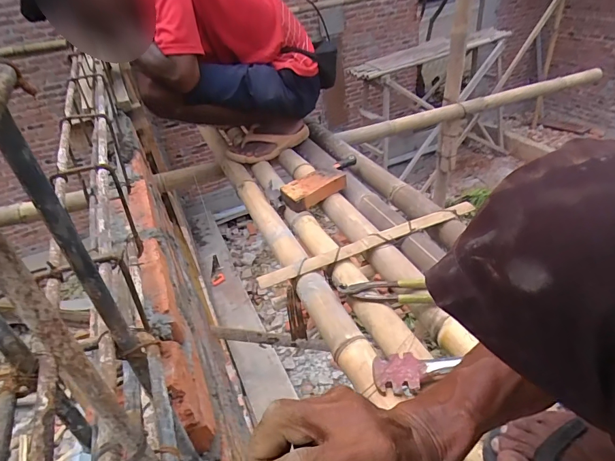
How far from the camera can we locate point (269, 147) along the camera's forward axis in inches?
50.68

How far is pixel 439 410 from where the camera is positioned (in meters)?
0.296

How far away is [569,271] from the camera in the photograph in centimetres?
15.3

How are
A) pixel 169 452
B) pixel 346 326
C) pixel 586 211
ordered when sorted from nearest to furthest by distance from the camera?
pixel 586 211, pixel 169 452, pixel 346 326

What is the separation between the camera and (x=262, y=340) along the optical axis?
2083 millimetres

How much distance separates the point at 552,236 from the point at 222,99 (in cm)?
105.3

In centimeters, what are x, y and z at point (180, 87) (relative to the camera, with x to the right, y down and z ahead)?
(-31.4, -35.4, 98.0)

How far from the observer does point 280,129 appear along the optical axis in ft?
4.512

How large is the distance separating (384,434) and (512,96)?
2.035 meters

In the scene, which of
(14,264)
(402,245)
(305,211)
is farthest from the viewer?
(305,211)

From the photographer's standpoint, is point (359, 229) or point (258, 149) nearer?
point (359, 229)

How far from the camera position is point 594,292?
0.147 metres

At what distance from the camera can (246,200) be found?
1086mm

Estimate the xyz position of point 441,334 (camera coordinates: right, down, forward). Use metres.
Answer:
(0.221, 0.172, 0.651)

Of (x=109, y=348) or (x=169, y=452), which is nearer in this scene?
(x=169, y=452)

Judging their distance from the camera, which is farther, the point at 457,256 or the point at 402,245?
the point at 402,245

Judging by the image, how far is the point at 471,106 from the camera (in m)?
1.784

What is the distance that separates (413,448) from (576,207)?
181 mm

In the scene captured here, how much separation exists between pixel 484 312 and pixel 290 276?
597 millimetres

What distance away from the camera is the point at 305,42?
4.090 feet

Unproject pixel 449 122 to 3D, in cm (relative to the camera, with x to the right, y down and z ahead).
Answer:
(64.0, -49.0, 178.6)

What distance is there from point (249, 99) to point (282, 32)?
0.742 feet
